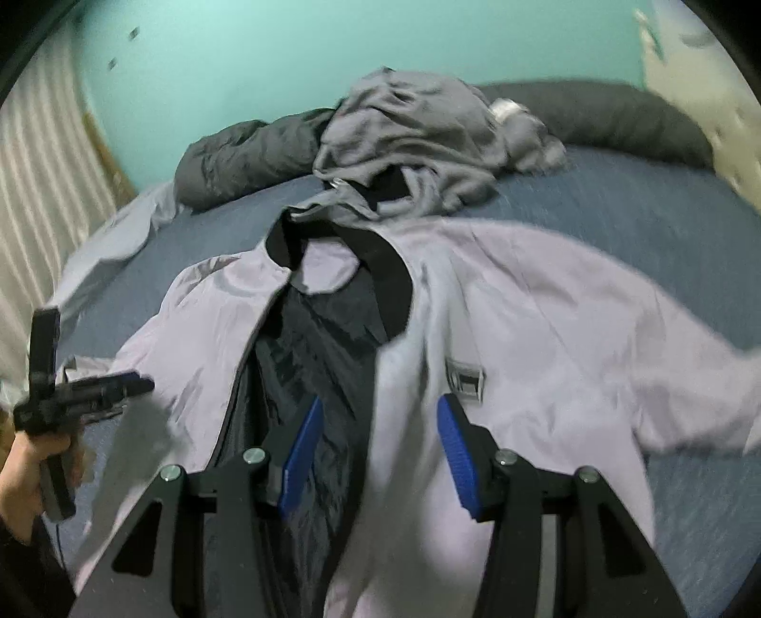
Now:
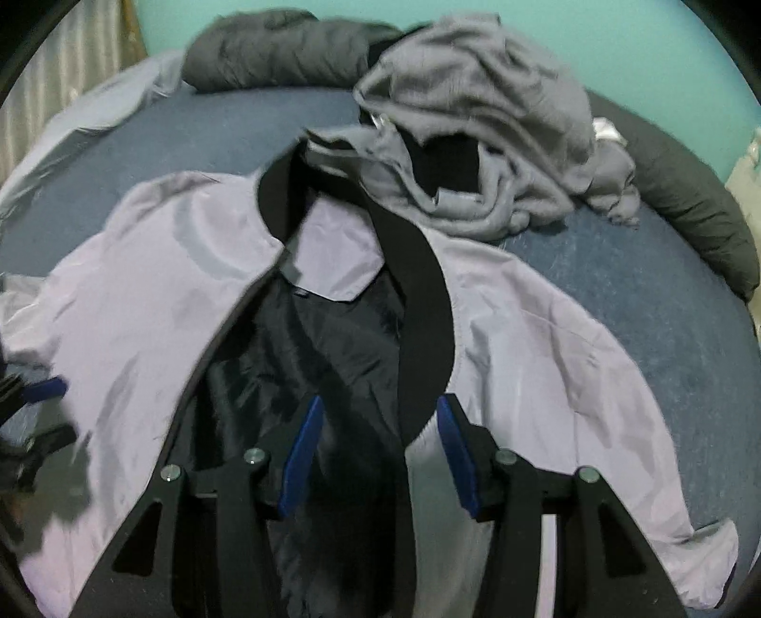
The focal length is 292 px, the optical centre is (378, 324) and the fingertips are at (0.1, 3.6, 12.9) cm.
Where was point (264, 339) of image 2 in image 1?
[289, 321]
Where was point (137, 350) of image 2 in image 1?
[204, 360]
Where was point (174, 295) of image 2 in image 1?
[226, 318]
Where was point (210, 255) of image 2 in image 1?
[243, 290]
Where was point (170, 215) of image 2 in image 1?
[211, 280]
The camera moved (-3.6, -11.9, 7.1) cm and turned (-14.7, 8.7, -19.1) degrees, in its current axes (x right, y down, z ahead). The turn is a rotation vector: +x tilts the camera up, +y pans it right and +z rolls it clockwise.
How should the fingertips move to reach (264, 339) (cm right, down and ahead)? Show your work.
Same point in image 1: (289, 321)
Lens distortion: small
With the camera's turn undone = (289, 321) rotated by (14.7, -8.7, 19.1) degrees = (252, 202)
Disparity in y = 202 - 339 = -137 px
Pixels from centre = 202 - 324 = -122 px
Depth = (focal length * move down - pixels from centre * move ahead) / disparity = (292 * (-11.9) - (-122) * 7.1) / (-137) = (-3474.8 - (-866.2)) / (-137) = -2608.6 / (-137) = 19.0 cm
Right of the camera ~ -7.8 cm
Down from the camera ~ 1.0 cm
Offset = (right, down, depth) - fingertips = (-7.8, 1.0, 19.0) - (0.1, 3.6, 12.9) = (-7.9, -2.6, 6.1) cm
Between the fingers? no
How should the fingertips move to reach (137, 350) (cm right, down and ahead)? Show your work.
Same point in image 1: (204, 360)
Lens distortion: too large to triangulate
Depth ~ 17.0 cm
Right of the camera ~ -18.8 cm
Down from the camera ~ 2.0 cm
Offset = (right, down, depth) - fingertips = (-18.8, 2.0, 17.0) - (0.1, 3.6, 12.9) = (-18.9, -1.6, 4.1) cm
Between the fingers? no
